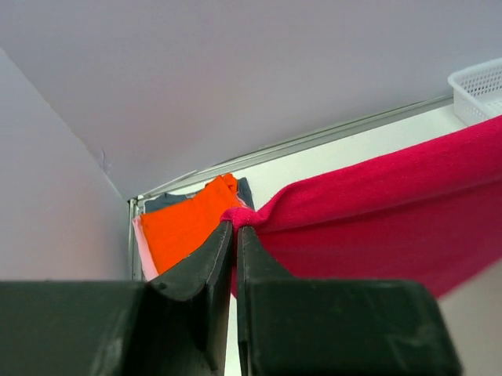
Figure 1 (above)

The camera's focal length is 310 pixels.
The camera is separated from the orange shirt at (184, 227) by 67.3cm.
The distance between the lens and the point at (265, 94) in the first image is 73.5cm.
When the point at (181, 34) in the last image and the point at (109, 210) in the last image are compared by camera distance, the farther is the point at (109, 210) in the last image.
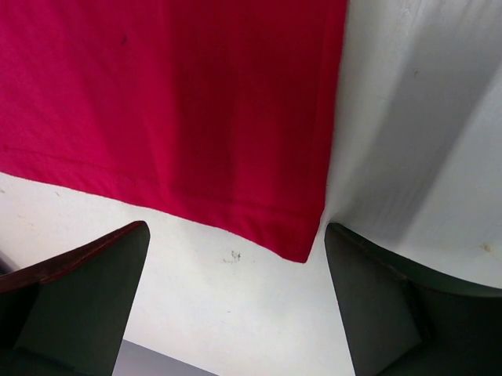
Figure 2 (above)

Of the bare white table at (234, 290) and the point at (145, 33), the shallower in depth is the point at (145, 33).
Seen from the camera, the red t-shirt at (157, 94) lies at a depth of 12.5cm.
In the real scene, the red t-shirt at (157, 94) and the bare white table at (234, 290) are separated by 14.8cm, point to point.
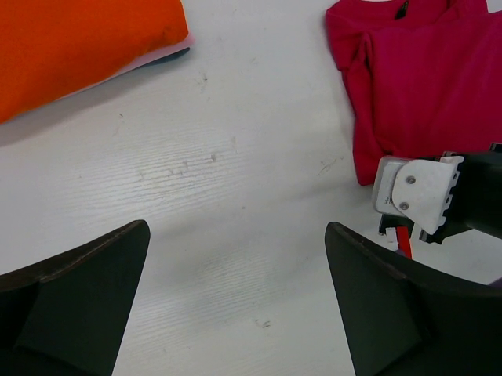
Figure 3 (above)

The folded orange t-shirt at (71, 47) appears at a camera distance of 23.8cm.
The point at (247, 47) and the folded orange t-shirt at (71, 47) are 18.0cm apart.
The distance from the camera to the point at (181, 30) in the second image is 10.4cm.
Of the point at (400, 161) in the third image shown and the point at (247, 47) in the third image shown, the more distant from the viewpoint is the point at (247, 47) in the third image shown.
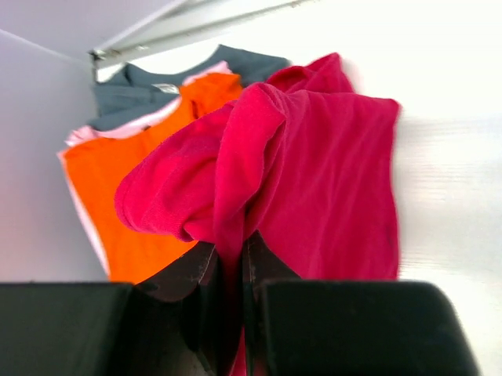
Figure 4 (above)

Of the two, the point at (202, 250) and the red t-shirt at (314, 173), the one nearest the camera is the point at (202, 250).
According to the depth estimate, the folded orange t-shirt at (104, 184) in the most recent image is 35.5cm from the camera.
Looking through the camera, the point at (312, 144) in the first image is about 85.3cm away.
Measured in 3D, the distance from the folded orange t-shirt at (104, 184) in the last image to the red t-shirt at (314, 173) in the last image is 26.8cm.
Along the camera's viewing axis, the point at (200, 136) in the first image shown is 78.3cm out.
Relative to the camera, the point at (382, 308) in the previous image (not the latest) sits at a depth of 8.8cm.
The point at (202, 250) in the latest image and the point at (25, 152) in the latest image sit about 42.3cm from each other.
